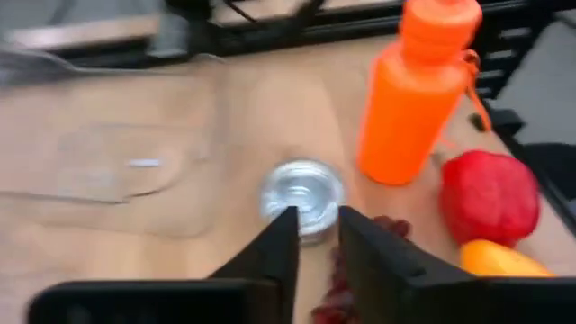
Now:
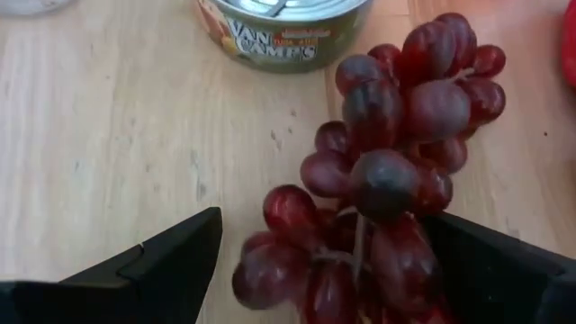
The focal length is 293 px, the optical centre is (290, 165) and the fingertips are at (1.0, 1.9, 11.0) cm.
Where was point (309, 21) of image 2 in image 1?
[316, 232]
